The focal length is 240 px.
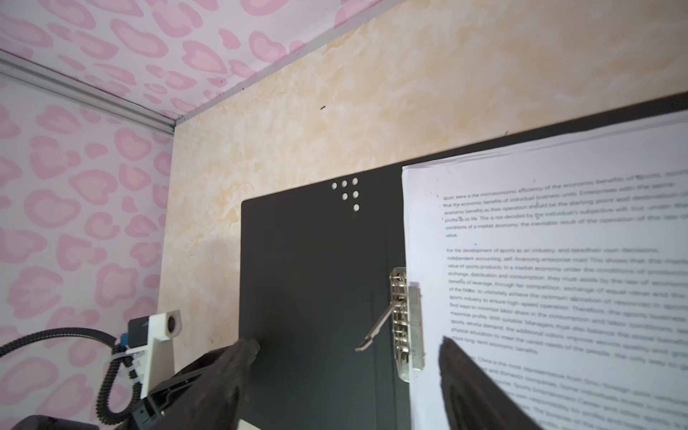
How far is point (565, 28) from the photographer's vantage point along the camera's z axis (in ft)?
0.636

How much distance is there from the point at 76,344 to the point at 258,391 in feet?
1.507

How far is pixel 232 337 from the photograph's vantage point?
1.264 ft

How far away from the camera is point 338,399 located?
0.882 feet

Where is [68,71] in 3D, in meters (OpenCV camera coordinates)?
(-0.530, -0.263, 0.466)

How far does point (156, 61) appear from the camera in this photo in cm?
43.3

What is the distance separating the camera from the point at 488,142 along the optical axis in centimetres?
21.5

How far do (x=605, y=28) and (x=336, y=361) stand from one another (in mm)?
366

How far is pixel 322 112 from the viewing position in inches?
12.96

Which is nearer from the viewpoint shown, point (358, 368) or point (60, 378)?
point (358, 368)

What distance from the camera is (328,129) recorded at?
32.0 centimetres

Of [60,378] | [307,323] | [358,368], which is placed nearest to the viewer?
[358,368]

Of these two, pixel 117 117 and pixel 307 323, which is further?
pixel 117 117

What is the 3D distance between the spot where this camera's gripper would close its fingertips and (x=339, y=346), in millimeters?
202

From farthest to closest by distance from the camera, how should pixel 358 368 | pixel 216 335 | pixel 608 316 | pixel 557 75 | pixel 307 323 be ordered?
pixel 216 335 → pixel 307 323 → pixel 358 368 → pixel 557 75 → pixel 608 316

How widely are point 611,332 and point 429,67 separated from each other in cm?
25.4

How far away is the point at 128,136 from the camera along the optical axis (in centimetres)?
57.9

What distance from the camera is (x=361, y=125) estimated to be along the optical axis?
0.292 m

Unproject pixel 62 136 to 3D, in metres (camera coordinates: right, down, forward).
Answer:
(-0.574, -0.153, 0.492)

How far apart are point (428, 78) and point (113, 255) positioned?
2.355 ft

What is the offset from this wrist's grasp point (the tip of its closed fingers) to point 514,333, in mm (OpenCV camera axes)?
(137, 36, 94)

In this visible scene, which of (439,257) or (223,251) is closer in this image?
(439,257)

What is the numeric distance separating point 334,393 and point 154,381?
20.6 cm

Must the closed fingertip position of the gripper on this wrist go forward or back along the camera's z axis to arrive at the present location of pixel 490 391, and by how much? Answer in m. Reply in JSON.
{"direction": "back", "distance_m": 0.028}

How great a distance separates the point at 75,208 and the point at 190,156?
0.822ft

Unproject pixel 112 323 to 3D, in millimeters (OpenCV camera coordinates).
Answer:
(-520, 228, 544)

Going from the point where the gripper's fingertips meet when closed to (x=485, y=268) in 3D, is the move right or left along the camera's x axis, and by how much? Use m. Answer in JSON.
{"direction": "right", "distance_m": 0.123}
